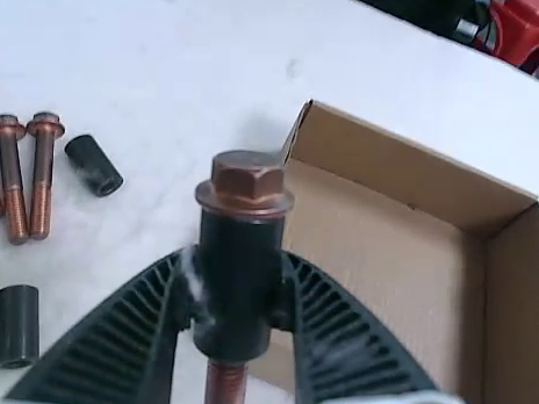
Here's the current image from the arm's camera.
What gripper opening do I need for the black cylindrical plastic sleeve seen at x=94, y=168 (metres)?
0.020
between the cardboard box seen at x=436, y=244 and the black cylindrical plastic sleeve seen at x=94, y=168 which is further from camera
cardboard box
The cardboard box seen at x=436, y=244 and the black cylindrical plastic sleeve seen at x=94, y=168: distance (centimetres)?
23.9
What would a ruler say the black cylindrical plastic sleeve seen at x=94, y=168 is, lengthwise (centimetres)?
4.2
